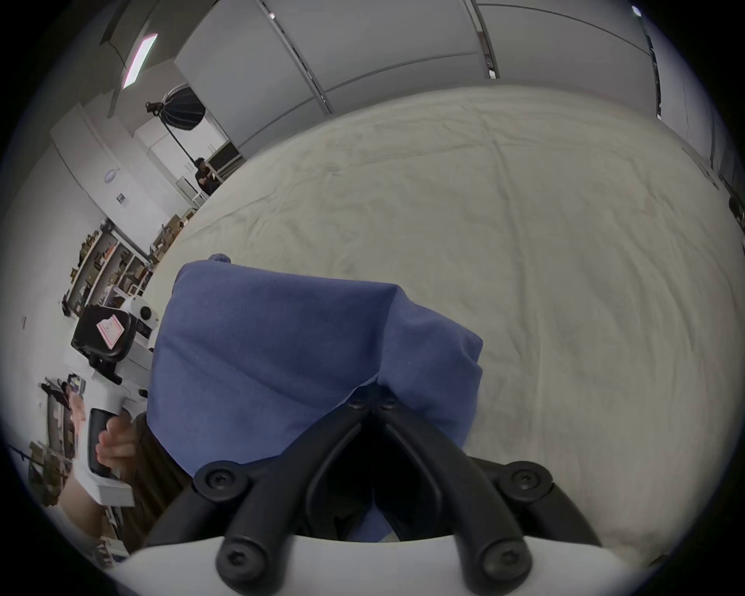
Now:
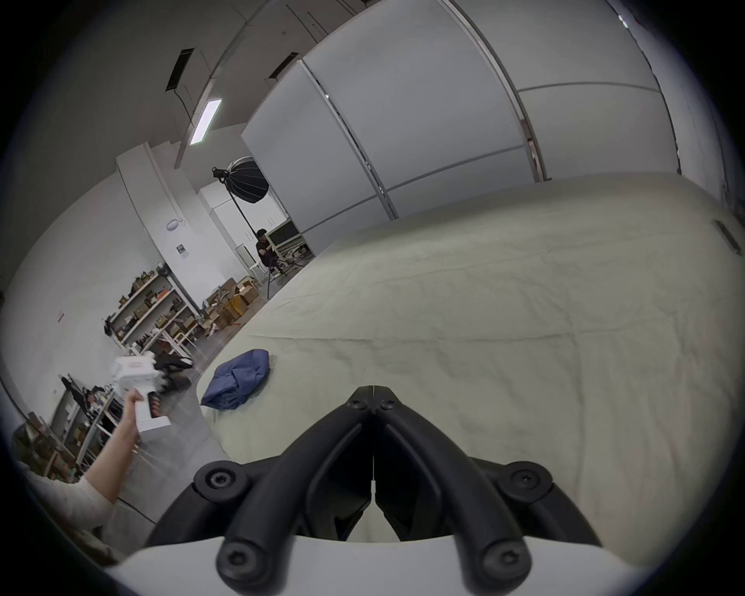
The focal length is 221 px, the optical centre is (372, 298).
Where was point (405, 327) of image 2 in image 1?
[293, 177]
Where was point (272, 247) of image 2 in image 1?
[212, 173]
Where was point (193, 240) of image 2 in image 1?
[133, 185]
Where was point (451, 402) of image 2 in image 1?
[313, 222]
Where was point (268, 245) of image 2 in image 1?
[208, 172]
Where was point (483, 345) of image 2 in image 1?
[365, 167]
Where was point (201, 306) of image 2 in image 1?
[149, 252]
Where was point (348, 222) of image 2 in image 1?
[283, 128]
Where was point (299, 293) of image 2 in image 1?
[220, 193]
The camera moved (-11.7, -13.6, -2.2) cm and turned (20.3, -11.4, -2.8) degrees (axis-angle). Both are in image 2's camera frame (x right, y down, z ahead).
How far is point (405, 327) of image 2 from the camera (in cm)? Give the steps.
In image 1: (293, 177)
Lens distortion: too large to triangulate
Depth ≈ 41.7 cm
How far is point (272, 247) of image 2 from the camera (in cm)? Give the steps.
In image 1: (212, 173)
Lens distortion: too large to triangulate
Depth ≈ 422.1 cm
